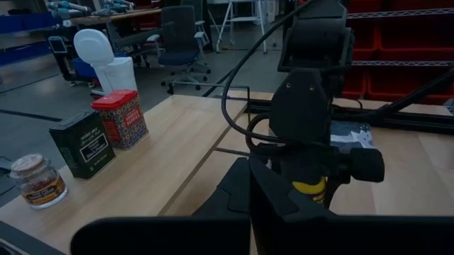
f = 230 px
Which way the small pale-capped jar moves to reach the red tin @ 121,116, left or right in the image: right.
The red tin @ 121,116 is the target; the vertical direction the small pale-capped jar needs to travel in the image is up.
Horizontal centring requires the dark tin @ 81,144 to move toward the right.
